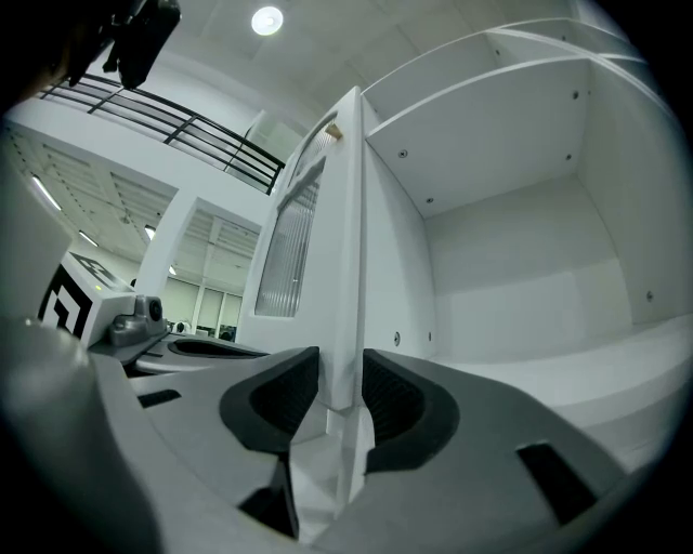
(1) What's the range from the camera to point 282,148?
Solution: 319.4 centimetres
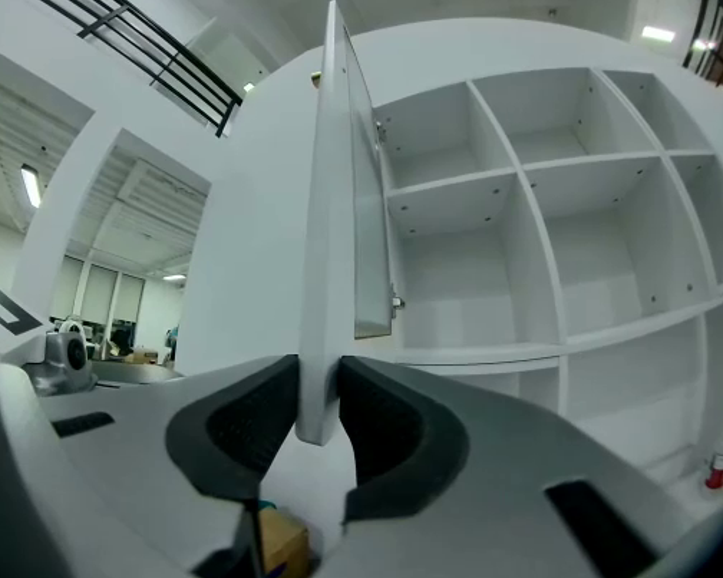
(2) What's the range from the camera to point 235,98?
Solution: 155.3 centimetres
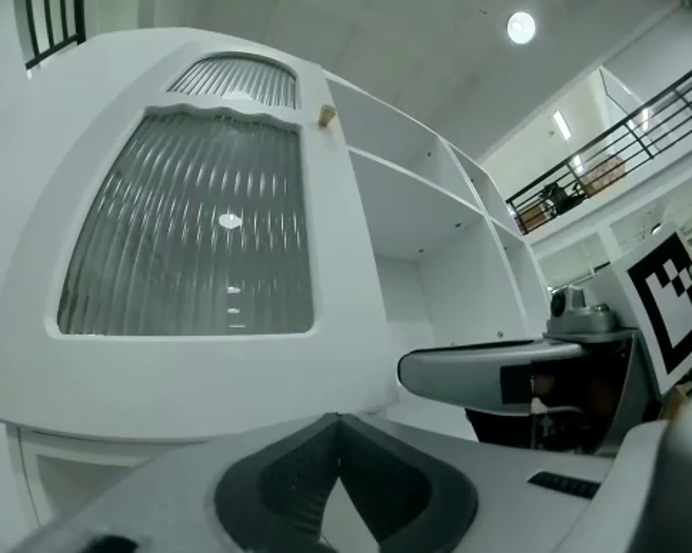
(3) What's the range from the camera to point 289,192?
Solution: 19.2 centimetres
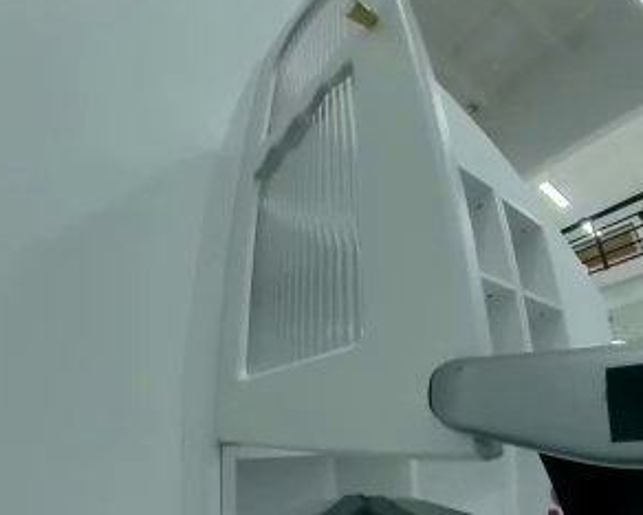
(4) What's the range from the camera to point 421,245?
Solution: 14.7 centimetres
